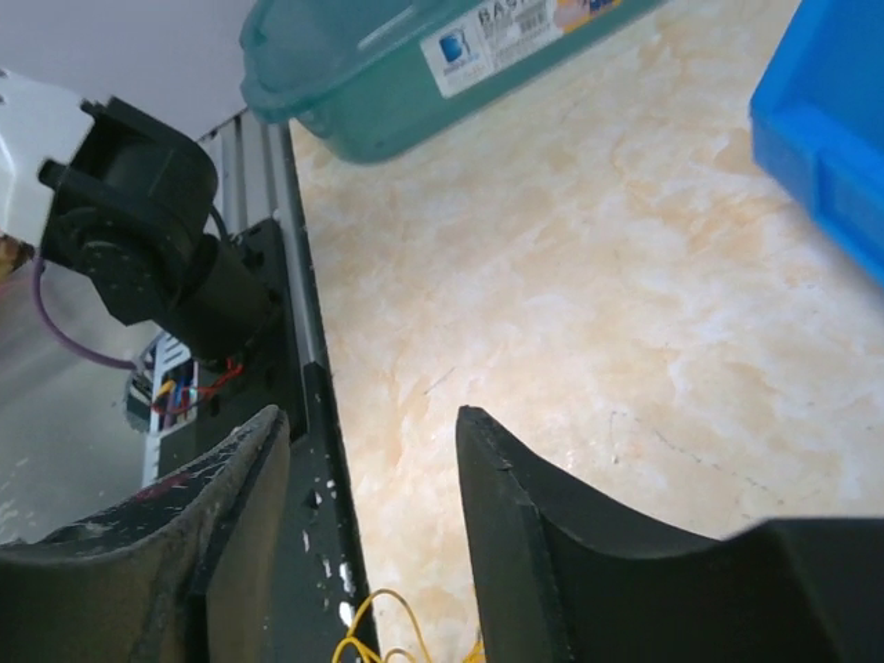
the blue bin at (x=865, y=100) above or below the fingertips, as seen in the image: above
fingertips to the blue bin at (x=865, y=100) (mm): 231
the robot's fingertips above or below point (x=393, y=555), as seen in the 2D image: above
